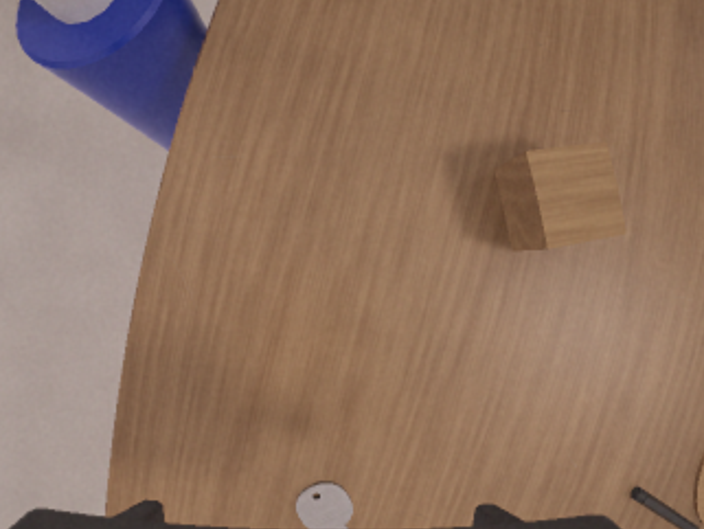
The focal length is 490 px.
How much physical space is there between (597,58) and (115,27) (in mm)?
248

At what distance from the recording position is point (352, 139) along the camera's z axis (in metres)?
0.229

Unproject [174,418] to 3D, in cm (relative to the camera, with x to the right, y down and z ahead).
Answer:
(-8.8, 7.4, 22.5)

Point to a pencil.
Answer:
[665, 512]

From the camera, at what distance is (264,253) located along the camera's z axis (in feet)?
0.745

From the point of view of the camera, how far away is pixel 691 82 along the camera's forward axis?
0.239 meters

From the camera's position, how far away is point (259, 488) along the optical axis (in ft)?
0.743

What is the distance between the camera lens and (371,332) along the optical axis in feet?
0.753

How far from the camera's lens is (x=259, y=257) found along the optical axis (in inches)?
8.94

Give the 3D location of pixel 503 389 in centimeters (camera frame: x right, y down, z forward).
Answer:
(7.6, 6.0, 23.3)

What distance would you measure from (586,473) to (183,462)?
0.219 m

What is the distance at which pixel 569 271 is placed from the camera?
234 mm

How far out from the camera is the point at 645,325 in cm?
23.7

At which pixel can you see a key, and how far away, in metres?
(325, 508), 0.224 metres
